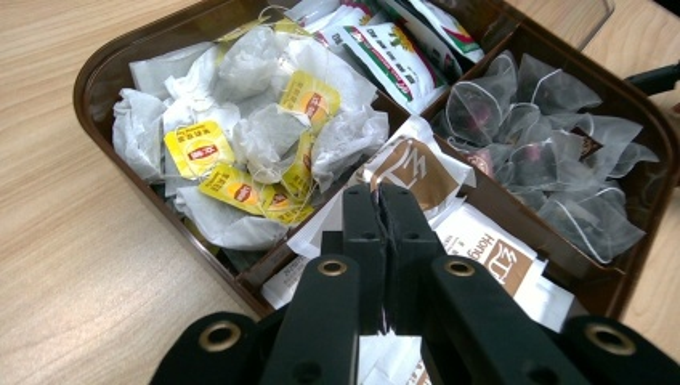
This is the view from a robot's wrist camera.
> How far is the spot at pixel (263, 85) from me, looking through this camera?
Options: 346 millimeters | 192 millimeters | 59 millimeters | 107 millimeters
192 millimeters
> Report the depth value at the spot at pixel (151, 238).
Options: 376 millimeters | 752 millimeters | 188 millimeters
188 millimeters
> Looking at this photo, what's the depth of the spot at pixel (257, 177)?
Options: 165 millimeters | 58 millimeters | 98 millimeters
165 millimeters
